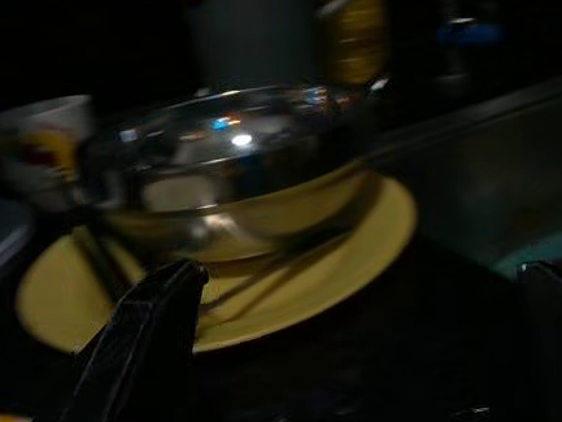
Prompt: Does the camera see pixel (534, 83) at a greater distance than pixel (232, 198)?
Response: yes

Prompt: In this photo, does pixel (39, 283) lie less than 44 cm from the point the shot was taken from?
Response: yes

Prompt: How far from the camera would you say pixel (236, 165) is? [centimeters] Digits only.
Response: 24.5

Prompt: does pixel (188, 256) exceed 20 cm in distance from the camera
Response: yes

